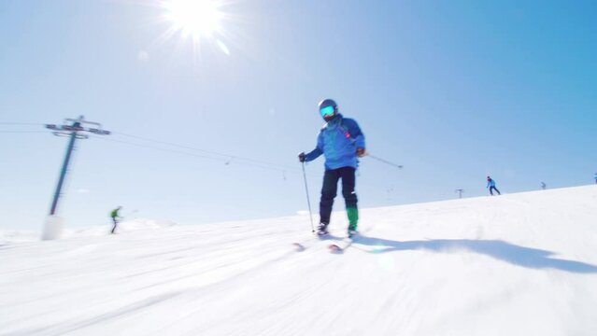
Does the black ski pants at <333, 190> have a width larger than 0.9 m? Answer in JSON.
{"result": false}
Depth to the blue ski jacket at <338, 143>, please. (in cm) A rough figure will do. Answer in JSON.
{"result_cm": 452}
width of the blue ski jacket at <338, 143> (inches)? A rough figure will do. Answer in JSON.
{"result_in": 24}
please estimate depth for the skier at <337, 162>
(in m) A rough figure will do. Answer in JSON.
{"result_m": 4.46}
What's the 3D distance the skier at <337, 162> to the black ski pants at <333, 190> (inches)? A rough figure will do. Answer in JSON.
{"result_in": 15}
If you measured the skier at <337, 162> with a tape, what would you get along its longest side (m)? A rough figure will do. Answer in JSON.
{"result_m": 1.86}
